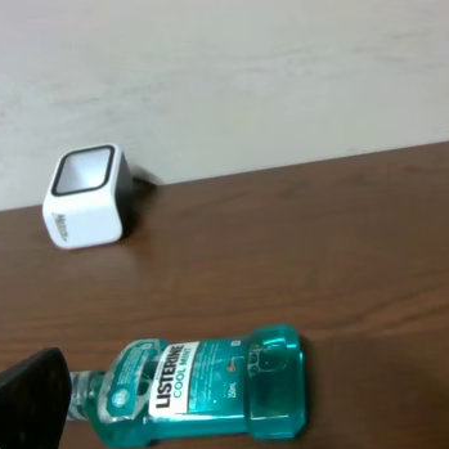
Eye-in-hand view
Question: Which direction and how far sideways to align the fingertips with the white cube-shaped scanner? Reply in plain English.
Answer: The lateral move that lines the hand up with the white cube-shaped scanner is 20.7 cm left.

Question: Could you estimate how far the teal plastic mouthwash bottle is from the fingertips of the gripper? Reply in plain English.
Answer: The teal plastic mouthwash bottle sits 17.0 cm from the gripper's fingertips.

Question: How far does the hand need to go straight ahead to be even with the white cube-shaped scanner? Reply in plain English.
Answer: Only counting the approach direction, the white cube-shaped scanner is forward of the fingertip plane by 36.9 cm.

